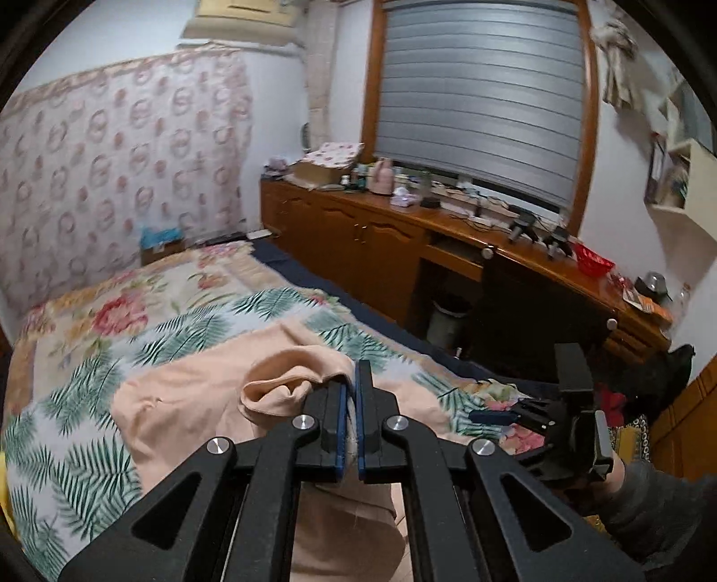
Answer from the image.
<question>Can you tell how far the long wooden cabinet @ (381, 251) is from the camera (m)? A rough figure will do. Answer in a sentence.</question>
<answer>The camera's distance to the long wooden cabinet @ (381, 251) comes out to 1.4 m.</answer>
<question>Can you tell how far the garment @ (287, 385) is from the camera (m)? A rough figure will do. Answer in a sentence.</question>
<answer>The camera's distance to the garment @ (287, 385) comes out to 0.1 m.</answer>
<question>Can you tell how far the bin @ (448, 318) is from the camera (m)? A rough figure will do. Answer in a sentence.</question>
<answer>The camera's distance to the bin @ (448, 318) comes out to 1.5 m.</answer>
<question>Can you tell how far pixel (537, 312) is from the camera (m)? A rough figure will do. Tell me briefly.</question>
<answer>The camera's distance to pixel (537, 312) comes out to 0.7 m.</answer>
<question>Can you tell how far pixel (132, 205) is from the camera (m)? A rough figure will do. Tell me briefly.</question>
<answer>The camera's distance to pixel (132, 205) comes out to 1.3 m.</answer>
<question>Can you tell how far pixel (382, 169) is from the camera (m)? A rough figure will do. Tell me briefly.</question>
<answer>The camera's distance to pixel (382, 169) comes out to 1.5 m.</answer>
